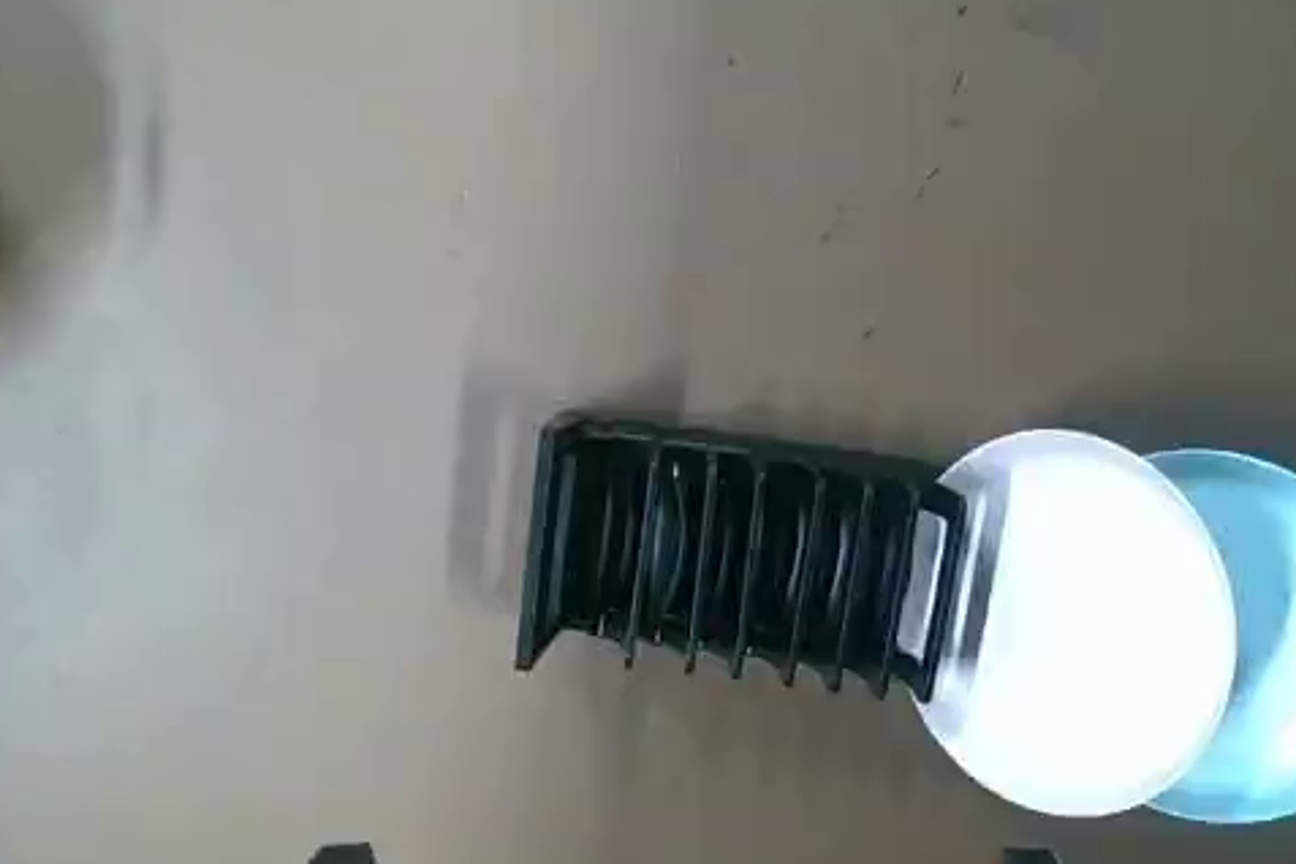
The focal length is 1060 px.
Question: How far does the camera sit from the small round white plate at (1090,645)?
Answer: 52.8cm

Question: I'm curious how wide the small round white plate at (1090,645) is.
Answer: 13.7cm

